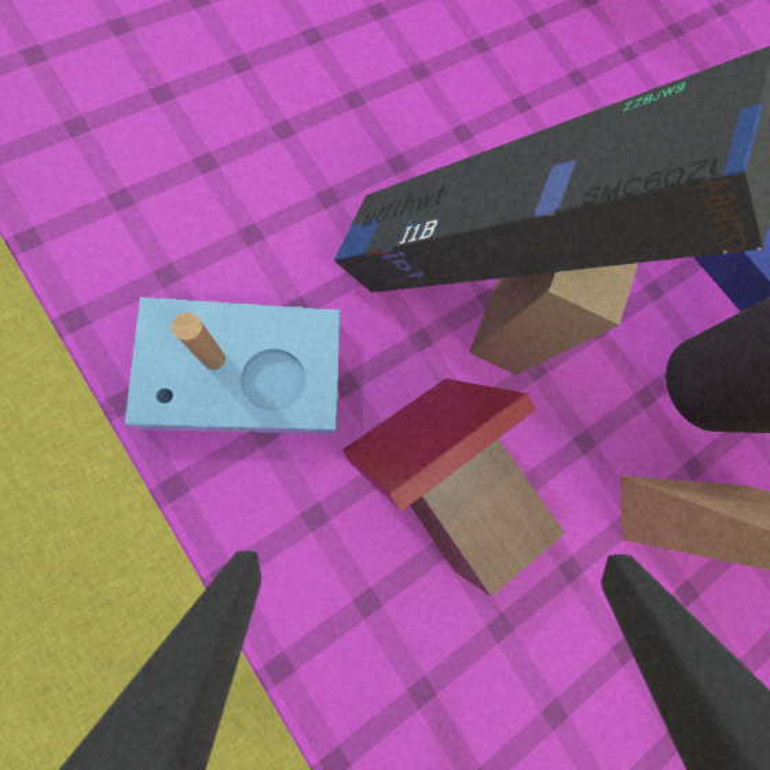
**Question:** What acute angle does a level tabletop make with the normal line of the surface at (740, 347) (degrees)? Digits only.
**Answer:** 7

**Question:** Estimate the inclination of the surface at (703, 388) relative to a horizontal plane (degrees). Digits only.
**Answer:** 83

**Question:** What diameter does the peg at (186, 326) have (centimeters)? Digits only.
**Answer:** 1.1

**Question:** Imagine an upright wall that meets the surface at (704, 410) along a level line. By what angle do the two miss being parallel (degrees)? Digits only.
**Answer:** 7

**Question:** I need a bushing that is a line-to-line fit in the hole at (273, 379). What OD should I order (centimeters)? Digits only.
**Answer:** 3.0

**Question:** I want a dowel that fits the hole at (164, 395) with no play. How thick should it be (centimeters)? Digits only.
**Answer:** 0.7

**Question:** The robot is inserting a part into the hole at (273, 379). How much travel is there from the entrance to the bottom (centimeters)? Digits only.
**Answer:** 0.7

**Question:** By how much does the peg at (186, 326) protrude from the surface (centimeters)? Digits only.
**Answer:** 4.8

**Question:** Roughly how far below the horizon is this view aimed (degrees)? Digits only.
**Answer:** 76

